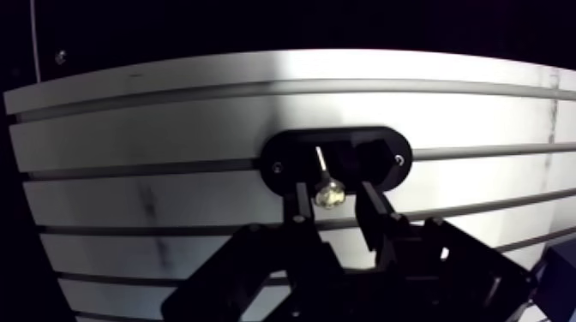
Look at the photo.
The small screw at (399, 160) is less than 300 millimetres from camera, true? Return a boolean. True
How far is the black oval holder at (378, 158) located from the point at (477, 53) in mm? Digits only. 112
Please tell me the depth of the point at (196, 124) as seen from the camera. In mm, please. Digits only. 211
What distance is the black oval holder at (378, 158) from the camera at in mm? Digits only. 211
What depth would a depth sensor at the camera report for the point at (468, 189) in mm? Digits only. 231
Camera distance of the point at (99, 86) in mm? Digits only. 200
How far away from the viewer does the point at (16, 122) sit in mm? Digits only. 208
